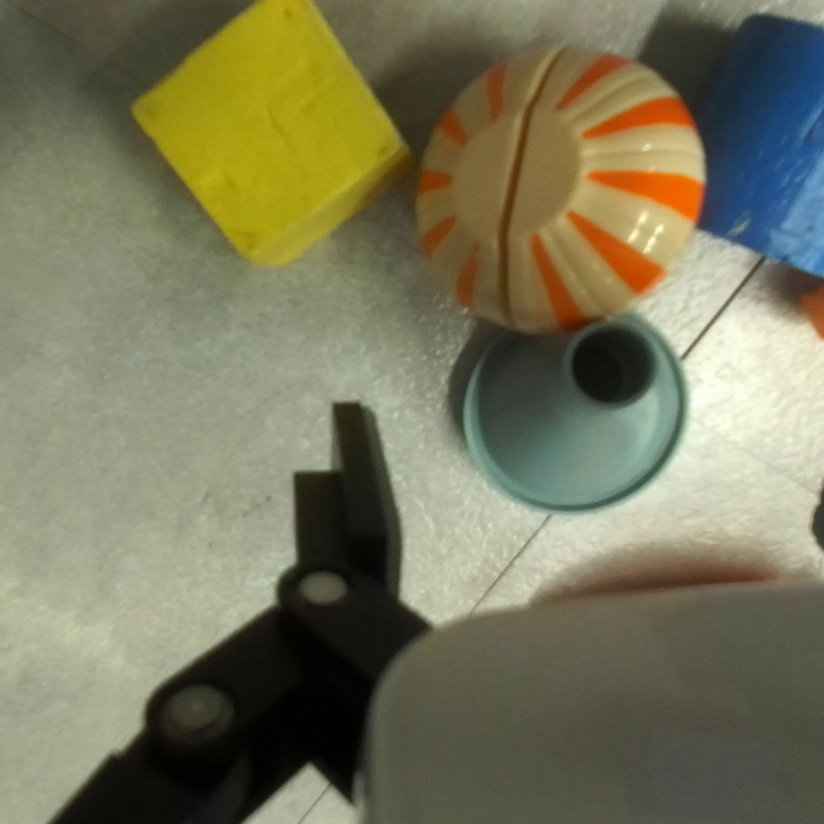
Can you estimate how wide the striped orange-and-cream ball actually is? In millimetres, please. Reply in plain English.
Answer: Around 51mm, I'd say.
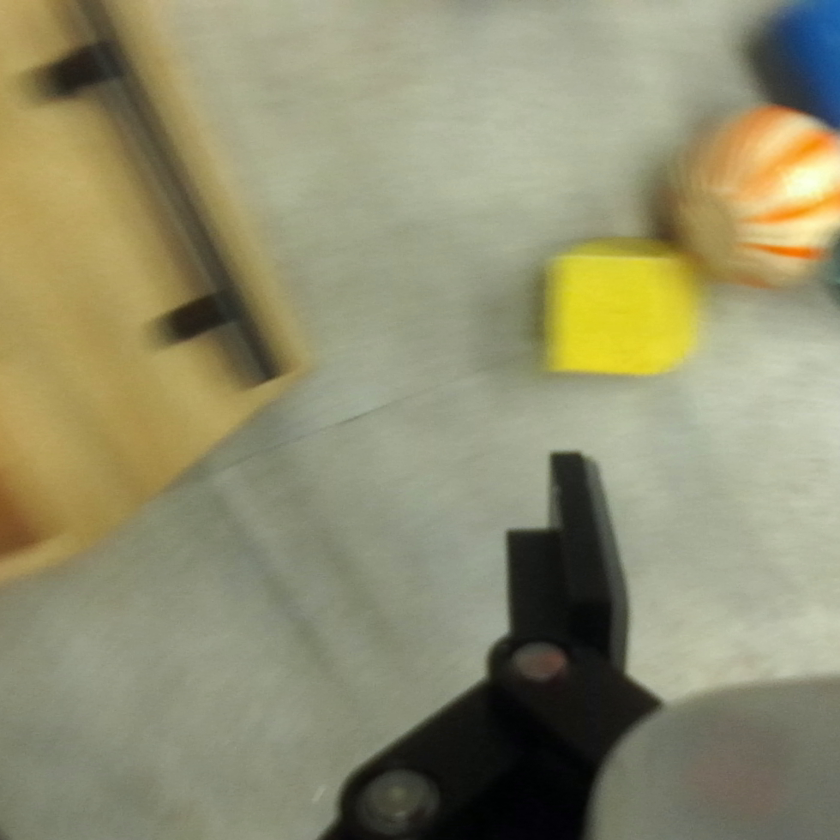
Can you estimate how wide the yellow block actually is? In millimetres, please. Reply in plain English.
Answer: Around 50mm, I'd say.
